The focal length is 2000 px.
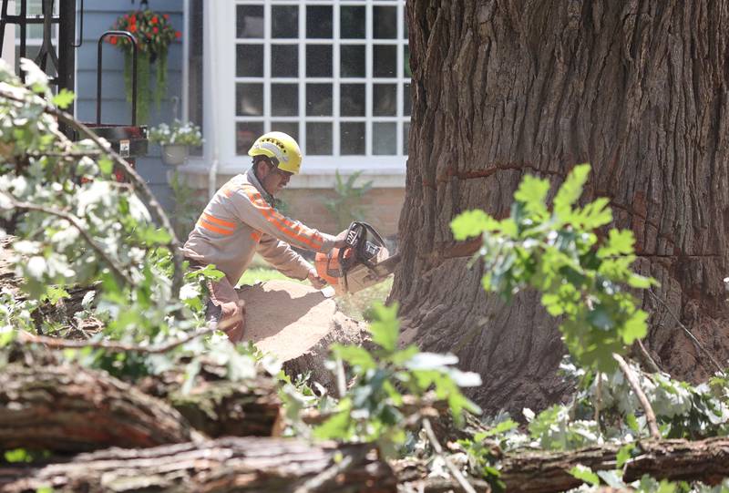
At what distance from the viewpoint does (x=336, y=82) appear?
23406 mm

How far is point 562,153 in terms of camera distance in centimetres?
834

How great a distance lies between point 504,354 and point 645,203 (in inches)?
34.5

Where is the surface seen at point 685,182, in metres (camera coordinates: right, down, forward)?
(1.35, -0.27, 8.45)

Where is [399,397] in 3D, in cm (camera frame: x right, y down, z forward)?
(7, 29, 387)

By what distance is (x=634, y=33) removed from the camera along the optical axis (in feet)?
26.9

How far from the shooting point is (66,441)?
12.4ft

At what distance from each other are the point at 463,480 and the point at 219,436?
64 centimetres

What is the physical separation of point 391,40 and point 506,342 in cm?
1511

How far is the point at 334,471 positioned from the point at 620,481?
63.3 inches

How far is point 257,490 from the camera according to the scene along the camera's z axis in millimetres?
3631

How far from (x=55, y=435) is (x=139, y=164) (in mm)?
20795

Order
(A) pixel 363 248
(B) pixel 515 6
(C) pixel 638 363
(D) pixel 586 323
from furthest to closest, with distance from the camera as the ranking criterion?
(A) pixel 363 248 → (B) pixel 515 6 → (C) pixel 638 363 → (D) pixel 586 323

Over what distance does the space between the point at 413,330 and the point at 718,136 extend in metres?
1.58

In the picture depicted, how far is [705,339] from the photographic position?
8500 millimetres

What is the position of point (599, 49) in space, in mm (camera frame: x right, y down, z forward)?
(970, -813, 8281)

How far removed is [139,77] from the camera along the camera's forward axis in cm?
2366

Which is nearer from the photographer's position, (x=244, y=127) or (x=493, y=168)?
(x=493, y=168)

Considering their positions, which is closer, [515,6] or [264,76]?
[515,6]

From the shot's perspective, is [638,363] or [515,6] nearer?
[638,363]

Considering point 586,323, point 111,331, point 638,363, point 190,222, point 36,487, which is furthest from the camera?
point 190,222

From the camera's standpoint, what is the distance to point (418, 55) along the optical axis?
30.3ft

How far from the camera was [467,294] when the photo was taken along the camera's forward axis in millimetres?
8797
